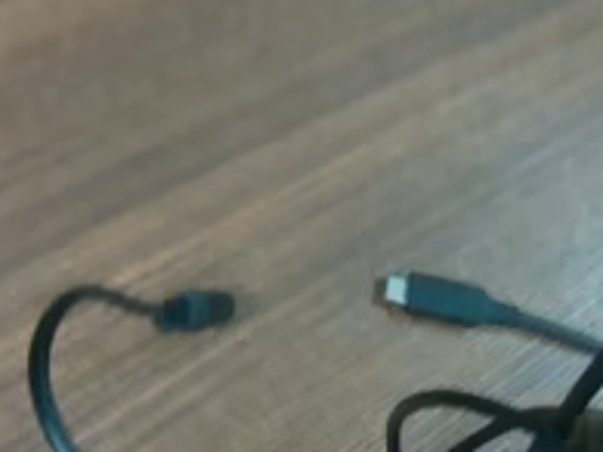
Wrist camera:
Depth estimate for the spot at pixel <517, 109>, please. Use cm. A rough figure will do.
~32 cm

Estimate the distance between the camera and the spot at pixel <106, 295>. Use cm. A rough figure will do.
~27 cm

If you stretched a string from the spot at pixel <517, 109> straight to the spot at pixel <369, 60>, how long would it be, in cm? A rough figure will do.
~5 cm

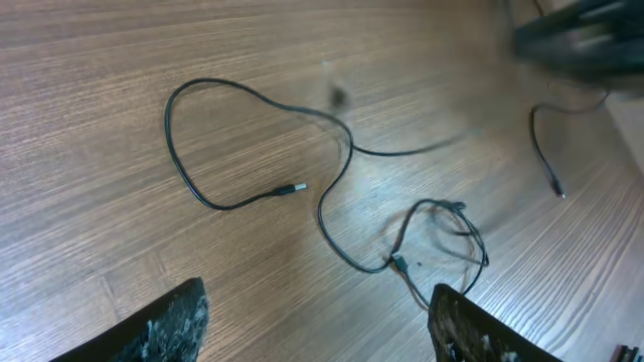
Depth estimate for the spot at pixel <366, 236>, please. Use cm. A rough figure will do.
~34 cm

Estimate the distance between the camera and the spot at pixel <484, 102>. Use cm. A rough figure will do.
~51 cm

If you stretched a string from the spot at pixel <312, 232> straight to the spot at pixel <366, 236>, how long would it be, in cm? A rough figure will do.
~6 cm

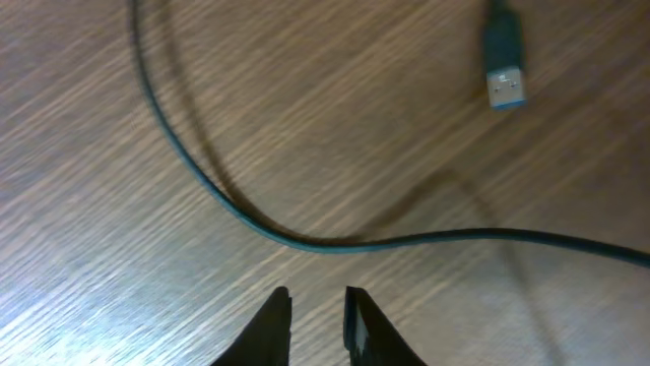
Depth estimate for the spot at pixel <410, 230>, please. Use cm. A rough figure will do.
~14 cm

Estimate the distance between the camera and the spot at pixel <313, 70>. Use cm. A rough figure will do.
~14 cm

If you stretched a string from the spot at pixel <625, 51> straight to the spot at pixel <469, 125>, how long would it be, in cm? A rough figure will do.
~7 cm

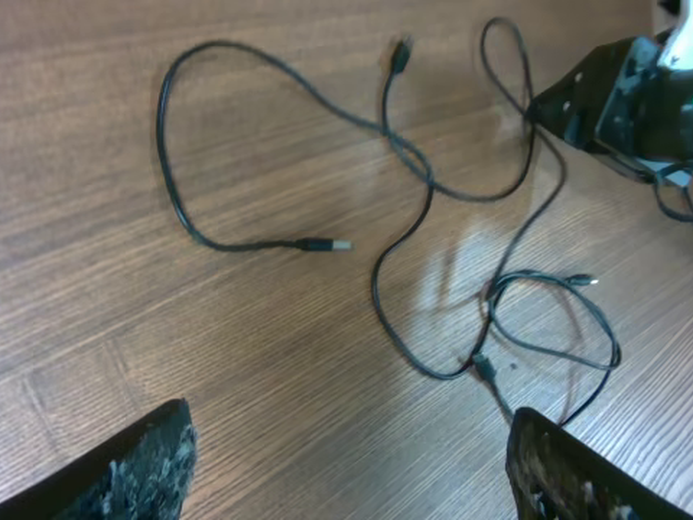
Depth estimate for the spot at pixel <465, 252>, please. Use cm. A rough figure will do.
~34 cm

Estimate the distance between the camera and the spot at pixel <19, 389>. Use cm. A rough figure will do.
~21 cm

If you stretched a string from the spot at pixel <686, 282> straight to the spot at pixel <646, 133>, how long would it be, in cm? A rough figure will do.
~28 cm

